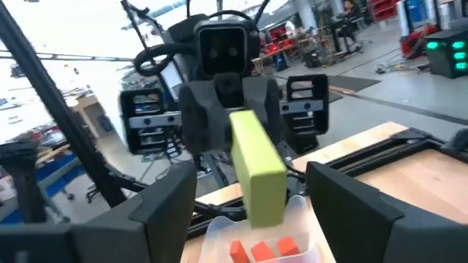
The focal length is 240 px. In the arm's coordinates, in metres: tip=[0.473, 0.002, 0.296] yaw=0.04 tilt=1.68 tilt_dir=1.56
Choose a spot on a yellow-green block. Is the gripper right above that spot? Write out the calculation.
Yellow-green block: pixel (259, 164)
Going straight down, the gripper lands at: (255, 169)
Offset right in the image ~ 0.003 m
Offset up in the image ~ -0.016 m (as if seen from straight overhead; perspective puts the point's pixel above the landing spot)
Image right, in the arm's axes = (cos(yaw), sin(yaw)) = (cos(0.04), sin(0.04)) = (0.999, 0.040)
Image up, in the arm's axes = (-sin(yaw), cos(yaw)) = (-0.040, 0.999)
Move = offset right * image right + offset up * image up = 0.003 * (0.999, 0.040) + (-0.016) * (-0.040, 0.999) = (0.004, -0.016) m
Target = tip + move = (0.473, 0.002) + (0.004, -0.016) = (0.477, -0.014) m
Length of the move = sqrt(0.004**2 + (-0.016)**2) = 0.016 m
Lined up (within 0.02 m)? 0.016 < 0.02, so yes
